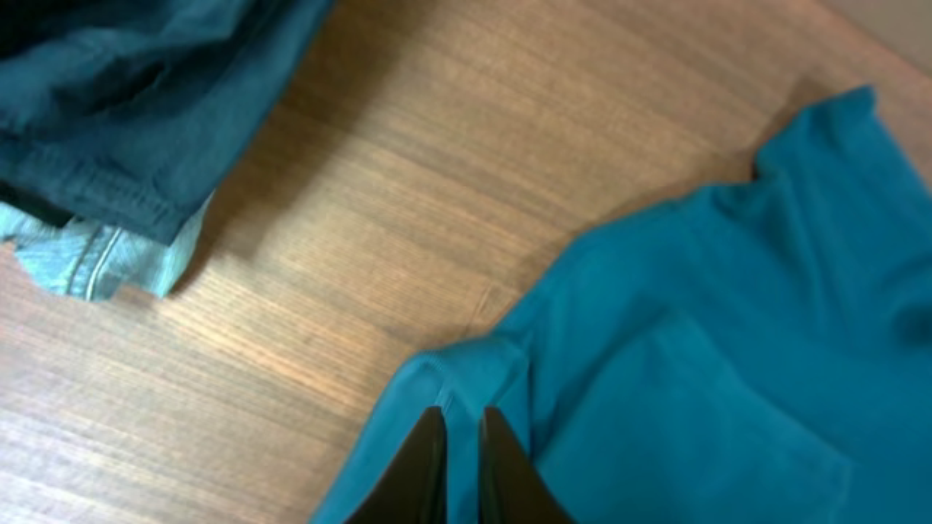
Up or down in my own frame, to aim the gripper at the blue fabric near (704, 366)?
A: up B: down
B
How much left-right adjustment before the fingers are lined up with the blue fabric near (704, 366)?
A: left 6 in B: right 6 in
B
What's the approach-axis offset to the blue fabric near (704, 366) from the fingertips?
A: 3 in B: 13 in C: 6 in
C
